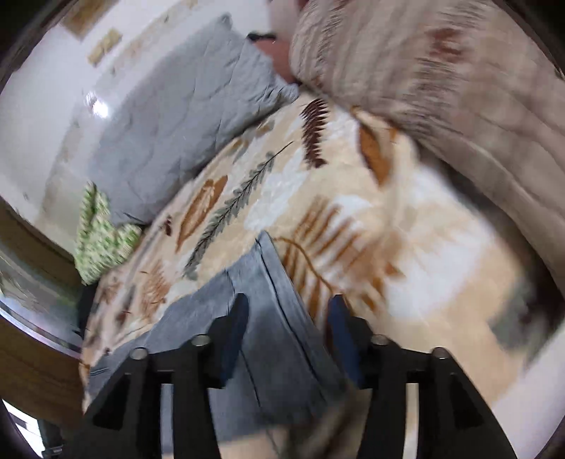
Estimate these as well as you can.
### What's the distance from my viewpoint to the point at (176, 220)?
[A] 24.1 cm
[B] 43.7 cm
[B]

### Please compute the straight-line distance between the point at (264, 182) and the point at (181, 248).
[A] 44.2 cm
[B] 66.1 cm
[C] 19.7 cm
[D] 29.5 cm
[C]

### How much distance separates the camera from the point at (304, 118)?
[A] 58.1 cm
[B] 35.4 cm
[B]

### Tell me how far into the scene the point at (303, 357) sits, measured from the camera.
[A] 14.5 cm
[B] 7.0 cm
[A]

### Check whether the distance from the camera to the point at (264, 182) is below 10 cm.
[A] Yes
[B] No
[B]

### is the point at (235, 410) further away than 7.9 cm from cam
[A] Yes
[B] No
[A]

